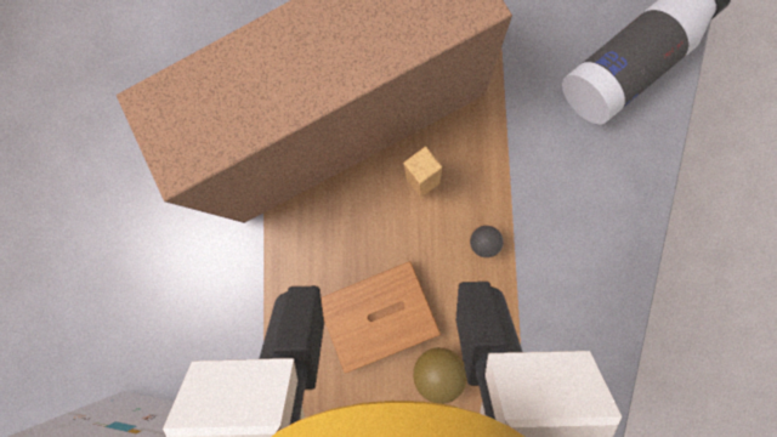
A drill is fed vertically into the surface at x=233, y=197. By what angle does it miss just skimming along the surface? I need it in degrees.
0 deg
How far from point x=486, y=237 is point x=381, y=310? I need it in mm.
98 mm
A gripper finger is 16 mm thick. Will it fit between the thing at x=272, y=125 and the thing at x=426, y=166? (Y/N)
Y
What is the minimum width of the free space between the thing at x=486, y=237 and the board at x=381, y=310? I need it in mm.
48 mm
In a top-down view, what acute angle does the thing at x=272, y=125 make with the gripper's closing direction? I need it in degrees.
26 deg
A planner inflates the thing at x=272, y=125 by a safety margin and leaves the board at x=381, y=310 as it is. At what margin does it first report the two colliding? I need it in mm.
86 mm
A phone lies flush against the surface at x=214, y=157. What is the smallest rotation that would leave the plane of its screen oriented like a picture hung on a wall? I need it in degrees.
90 deg
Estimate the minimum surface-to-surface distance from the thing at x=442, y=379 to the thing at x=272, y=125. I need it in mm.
159 mm
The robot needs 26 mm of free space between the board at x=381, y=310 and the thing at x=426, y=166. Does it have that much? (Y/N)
Y
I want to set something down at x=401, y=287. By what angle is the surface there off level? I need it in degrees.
0 deg
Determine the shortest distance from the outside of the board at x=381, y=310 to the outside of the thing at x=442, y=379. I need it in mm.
7 mm
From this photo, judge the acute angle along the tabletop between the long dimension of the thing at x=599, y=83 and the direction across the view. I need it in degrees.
40 deg
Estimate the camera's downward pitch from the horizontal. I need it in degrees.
82 deg
